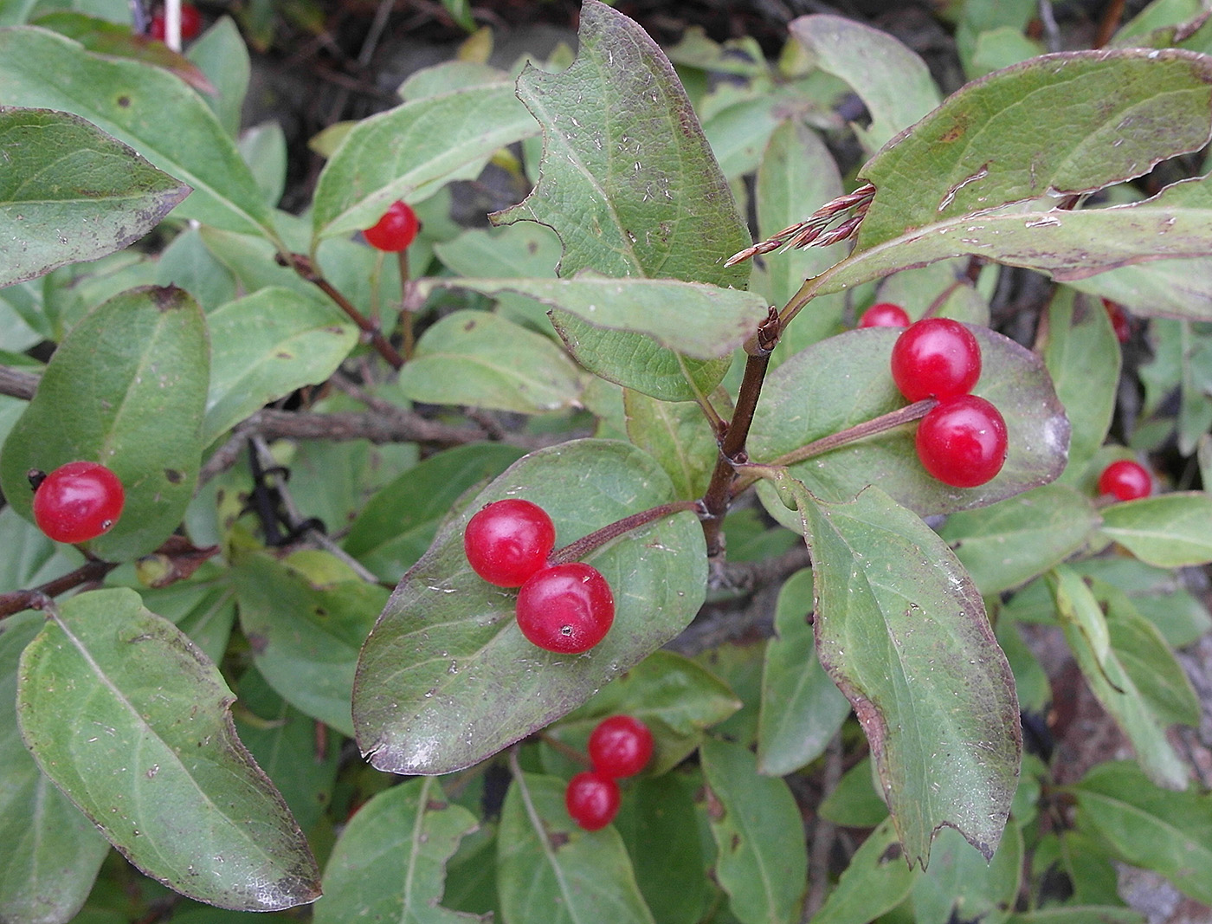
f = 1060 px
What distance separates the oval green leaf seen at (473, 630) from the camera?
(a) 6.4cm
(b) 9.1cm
b
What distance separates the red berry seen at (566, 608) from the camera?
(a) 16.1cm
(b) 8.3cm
b
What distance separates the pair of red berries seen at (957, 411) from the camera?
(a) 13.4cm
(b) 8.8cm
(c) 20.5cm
b
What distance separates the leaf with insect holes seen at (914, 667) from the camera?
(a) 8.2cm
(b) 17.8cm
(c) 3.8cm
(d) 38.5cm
a
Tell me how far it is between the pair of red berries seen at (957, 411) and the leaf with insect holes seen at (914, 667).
2.2cm
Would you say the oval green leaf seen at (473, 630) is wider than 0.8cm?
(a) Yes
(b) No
a
